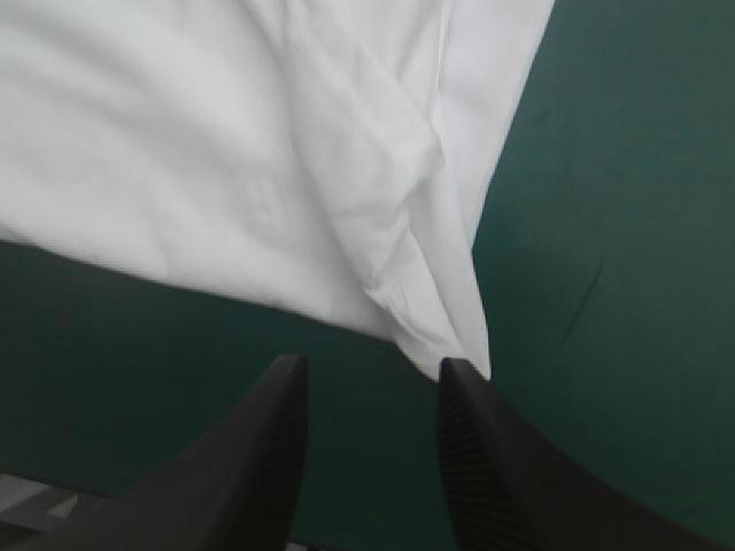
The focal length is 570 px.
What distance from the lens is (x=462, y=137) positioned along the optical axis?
24.1 centimetres

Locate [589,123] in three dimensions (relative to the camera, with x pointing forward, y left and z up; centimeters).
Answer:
(23.3, -9.1, 5.1)

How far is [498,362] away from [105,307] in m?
0.185

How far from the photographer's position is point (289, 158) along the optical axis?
0.253 meters

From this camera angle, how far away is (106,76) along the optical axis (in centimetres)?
26.2

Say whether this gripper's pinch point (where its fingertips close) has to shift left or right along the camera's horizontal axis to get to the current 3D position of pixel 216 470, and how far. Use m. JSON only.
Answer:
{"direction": "left", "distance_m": 0.021}

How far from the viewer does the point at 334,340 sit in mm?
252

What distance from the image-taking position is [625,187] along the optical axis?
231mm

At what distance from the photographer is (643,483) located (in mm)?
233

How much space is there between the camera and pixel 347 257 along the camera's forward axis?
0.250 metres

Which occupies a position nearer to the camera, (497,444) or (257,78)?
(497,444)

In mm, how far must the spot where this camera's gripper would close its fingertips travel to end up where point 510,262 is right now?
134

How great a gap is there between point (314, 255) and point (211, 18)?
11.2 cm

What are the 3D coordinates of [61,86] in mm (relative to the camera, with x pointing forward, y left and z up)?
(263, 140, 75)

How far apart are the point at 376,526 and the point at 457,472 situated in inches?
6.77

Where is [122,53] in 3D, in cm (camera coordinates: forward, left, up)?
(25.7, 11.0, 8.8)

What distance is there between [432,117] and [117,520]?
0.206 metres

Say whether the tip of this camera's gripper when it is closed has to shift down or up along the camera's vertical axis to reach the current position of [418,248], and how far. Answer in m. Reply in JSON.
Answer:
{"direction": "up", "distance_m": 0.032}

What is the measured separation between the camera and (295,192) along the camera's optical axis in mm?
253

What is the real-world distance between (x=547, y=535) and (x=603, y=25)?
0.223 meters

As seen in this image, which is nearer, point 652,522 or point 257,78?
point 652,522

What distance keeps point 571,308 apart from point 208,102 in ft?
0.598

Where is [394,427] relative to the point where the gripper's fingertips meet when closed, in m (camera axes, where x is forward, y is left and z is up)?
(0.126, -0.011, -0.046)

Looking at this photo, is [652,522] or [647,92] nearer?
[652,522]

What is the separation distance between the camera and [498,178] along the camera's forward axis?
24.0cm
